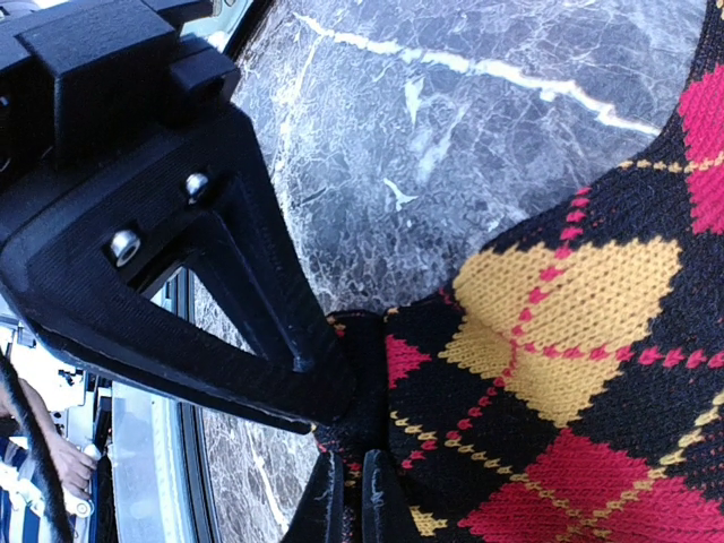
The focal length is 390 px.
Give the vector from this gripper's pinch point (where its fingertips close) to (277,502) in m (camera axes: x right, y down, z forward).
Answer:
(-0.030, 0.040, 0.040)

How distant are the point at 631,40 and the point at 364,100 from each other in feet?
0.331

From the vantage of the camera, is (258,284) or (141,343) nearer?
(141,343)

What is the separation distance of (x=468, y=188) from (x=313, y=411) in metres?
0.068

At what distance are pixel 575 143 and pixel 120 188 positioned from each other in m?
0.094

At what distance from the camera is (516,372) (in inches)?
2.61

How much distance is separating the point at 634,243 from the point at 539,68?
0.063 meters

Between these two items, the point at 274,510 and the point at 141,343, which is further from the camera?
the point at 274,510

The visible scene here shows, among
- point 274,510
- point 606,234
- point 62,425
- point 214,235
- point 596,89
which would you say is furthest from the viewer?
point 62,425

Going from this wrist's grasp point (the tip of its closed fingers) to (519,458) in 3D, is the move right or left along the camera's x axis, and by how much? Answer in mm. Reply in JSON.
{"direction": "right", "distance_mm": 32}

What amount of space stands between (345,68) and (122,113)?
0.124m

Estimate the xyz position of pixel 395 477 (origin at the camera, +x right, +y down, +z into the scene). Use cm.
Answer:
(1.0, 4.5, 7.7)

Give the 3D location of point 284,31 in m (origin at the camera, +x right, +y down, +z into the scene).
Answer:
(-0.050, -0.181, 0.250)

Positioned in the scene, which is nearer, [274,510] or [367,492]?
[367,492]

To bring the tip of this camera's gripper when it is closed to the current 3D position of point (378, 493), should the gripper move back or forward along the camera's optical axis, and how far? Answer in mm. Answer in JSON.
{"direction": "back", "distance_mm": 22}

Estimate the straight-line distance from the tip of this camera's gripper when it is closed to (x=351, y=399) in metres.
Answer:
0.020

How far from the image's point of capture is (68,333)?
2.25 inches

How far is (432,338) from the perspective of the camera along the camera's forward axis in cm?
8.6

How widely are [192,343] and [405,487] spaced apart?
2.24 inches

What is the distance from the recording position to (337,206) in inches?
5.56

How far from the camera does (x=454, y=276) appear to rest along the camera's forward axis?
0.094 m

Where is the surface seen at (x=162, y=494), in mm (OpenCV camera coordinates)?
(-153, 180, 253)

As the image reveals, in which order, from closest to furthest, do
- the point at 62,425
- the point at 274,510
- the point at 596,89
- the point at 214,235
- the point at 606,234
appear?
the point at 606,234, the point at 596,89, the point at 214,235, the point at 274,510, the point at 62,425

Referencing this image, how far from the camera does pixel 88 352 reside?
0.230 feet

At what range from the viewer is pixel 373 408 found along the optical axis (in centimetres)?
9.1

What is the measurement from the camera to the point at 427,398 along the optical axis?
8.3 centimetres

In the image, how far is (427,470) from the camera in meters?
0.078
